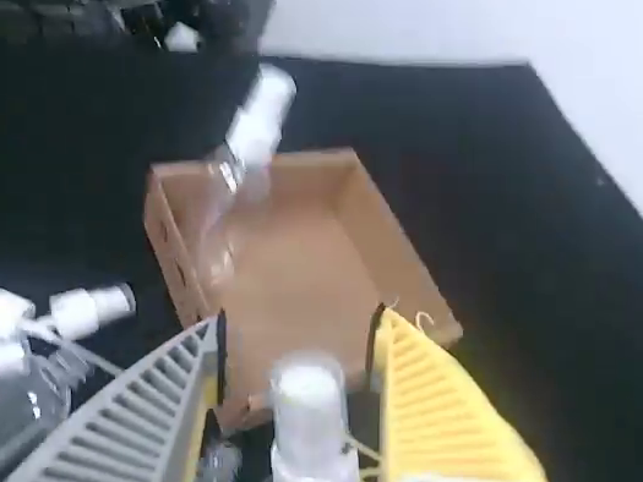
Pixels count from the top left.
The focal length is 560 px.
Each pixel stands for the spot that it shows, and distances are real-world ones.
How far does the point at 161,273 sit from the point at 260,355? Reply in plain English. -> Around 8.6 centimeters, point to point.
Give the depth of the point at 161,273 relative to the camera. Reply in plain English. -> 36.7 centimeters from the camera.
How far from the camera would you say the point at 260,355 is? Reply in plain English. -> Its depth is about 36.1 centimeters.
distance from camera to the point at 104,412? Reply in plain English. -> Somewhere near 9.4 centimeters.
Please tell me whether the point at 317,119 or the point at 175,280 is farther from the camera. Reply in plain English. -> That's the point at 317,119.
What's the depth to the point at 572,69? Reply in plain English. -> Somewhere near 72.5 centimeters.
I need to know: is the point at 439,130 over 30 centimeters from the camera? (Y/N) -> Y
